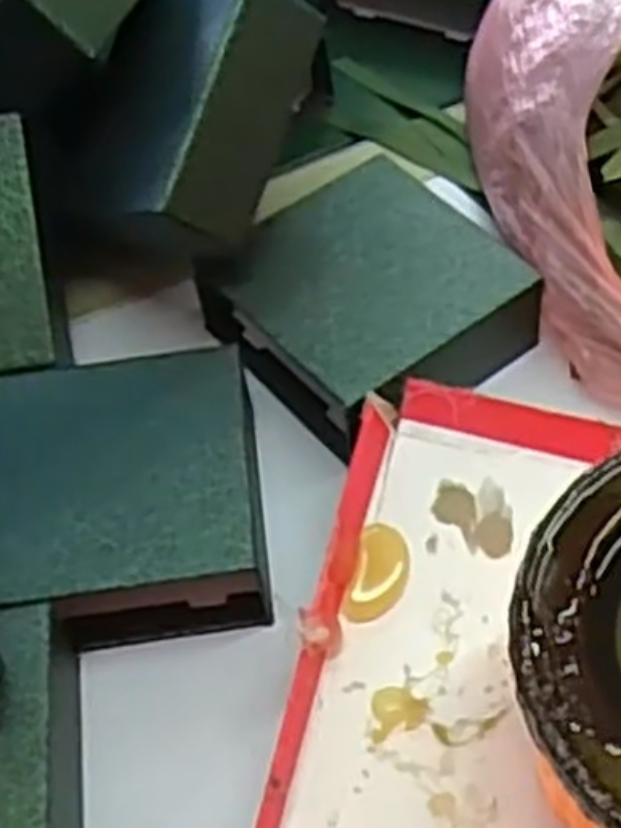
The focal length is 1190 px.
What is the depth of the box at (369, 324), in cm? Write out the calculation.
Endpoints: (259, 379), (481, 227)
Actual span ≈ 9.8 cm
Span in pixels = √((481 - 259)² + (379 - 227)²) = 269 px
Depth = focal length · actual span / span in pixels = 1190 · 9.8 / 269 = 43.4 cm
